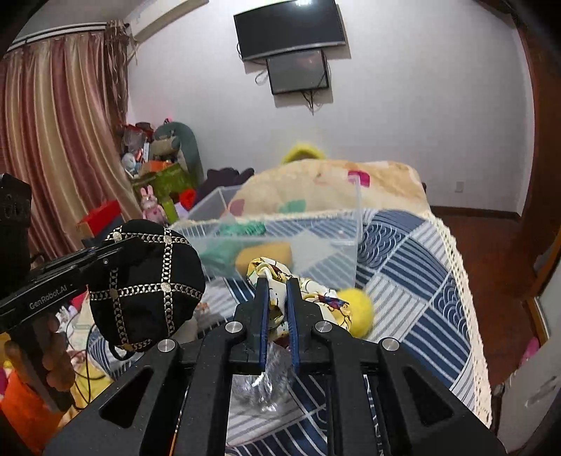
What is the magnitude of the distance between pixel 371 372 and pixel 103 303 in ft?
0.601

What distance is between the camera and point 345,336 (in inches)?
2.86

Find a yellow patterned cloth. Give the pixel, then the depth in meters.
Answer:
(270, 270), 0.138 meters

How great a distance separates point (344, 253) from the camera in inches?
7.84

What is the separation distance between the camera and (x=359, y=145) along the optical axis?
4.525 ft

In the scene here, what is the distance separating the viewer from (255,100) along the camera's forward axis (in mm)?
1397

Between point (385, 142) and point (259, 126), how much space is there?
941mm

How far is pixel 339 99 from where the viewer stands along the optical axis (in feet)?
4.043

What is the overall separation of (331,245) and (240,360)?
5.98 inches

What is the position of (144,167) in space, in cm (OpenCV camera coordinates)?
(-100.9, -50.5, 141.5)

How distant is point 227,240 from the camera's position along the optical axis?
239mm

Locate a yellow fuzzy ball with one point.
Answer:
(354, 309)

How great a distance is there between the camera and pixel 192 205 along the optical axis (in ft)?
2.987

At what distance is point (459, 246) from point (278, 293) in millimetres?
1599

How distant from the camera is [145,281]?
15.3cm

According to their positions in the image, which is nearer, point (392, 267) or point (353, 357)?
point (353, 357)

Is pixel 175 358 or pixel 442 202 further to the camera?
pixel 442 202

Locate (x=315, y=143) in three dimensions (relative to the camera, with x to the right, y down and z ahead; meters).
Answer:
(0.295, -0.649, 1.470)

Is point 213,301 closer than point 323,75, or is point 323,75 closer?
point 213,301
